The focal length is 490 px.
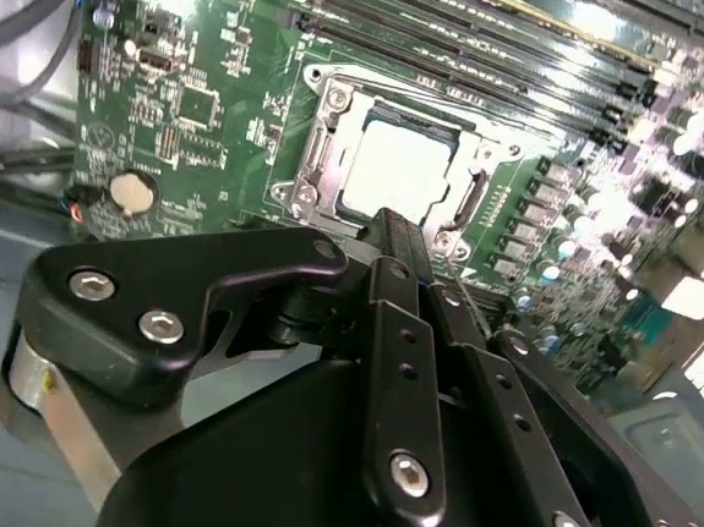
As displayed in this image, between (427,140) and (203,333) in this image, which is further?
(427,140)

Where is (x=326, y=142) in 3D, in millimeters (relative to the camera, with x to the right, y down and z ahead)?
(-11, -54, 216)

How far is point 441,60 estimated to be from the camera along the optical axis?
0.201m

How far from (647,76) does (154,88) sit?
20.7 cm

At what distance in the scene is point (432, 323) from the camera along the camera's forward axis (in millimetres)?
118

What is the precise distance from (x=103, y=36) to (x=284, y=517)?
0.214 metres

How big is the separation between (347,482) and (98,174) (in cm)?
21.9

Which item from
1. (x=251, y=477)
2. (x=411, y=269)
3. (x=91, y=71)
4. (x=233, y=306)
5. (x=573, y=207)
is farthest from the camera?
(x=573, y=207)

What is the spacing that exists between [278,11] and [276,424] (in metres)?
0.178

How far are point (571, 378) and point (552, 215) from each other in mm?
110

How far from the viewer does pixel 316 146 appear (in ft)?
0.712

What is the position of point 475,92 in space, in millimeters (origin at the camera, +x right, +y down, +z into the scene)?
(53, -73, 207)

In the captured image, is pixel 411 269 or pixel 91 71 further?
pixel 91 71

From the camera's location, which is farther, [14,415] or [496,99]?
[496,99]

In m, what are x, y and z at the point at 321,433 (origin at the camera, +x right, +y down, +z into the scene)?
(-0.005, 0.026, 0.074)

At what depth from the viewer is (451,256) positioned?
248 millimetres

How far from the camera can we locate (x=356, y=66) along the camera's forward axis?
0.204m

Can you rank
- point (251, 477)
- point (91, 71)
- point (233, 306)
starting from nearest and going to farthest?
point (251, 477)
point (233, 306)
point (91, 71)

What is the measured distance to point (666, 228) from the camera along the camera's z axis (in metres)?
0.237

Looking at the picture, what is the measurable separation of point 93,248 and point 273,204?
159mm

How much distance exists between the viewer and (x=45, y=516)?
14.1 centimetres

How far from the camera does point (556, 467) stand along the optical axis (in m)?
0.078

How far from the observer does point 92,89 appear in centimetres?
21.4
